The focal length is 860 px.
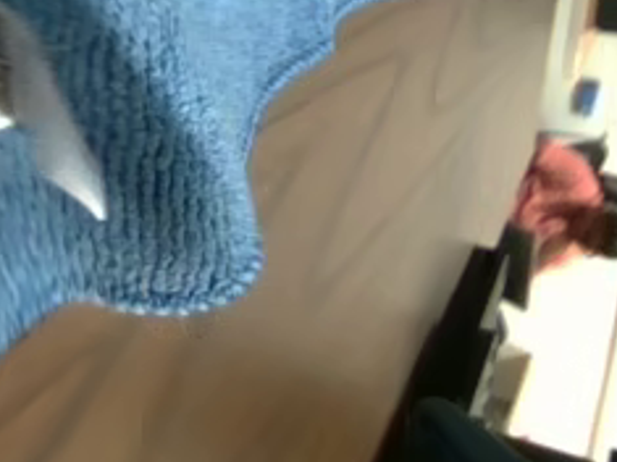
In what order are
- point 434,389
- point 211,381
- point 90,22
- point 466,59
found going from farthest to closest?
1. point 434,389
2. point 466,59
3. point 211,381
4. point 90,22

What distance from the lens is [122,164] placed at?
0.337 feet

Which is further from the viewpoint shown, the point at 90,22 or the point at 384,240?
the point at 384,240

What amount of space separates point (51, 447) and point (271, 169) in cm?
8.7

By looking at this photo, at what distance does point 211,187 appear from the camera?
109 mm

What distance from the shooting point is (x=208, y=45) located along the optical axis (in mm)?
141

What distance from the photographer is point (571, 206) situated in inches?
130.03

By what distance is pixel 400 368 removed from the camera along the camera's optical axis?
42.2 cm

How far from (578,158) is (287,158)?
127.34 inches

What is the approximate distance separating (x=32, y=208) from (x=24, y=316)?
0.046ft

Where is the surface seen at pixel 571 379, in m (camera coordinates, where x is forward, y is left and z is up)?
(3.795, -1.031, -0.587)

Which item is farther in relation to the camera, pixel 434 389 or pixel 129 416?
pixel 434 389

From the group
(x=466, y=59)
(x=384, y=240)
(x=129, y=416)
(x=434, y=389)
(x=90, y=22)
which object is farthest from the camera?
(x=434, y=389)

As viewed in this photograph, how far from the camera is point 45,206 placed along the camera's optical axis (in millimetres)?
101

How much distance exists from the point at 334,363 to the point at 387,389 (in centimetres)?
11.6

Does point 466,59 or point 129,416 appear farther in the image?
point 466,59

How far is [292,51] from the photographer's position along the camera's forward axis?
175mm

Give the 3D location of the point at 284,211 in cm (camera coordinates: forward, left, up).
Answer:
(21.1, 0.7, 0.5)

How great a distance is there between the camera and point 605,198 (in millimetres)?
3306

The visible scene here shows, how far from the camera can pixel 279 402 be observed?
240 millimetres

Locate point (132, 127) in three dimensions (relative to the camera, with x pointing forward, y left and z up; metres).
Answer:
(0.101, 0.021, 0.012)

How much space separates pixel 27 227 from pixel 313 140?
128 mm

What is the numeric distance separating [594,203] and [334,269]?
10.401ft
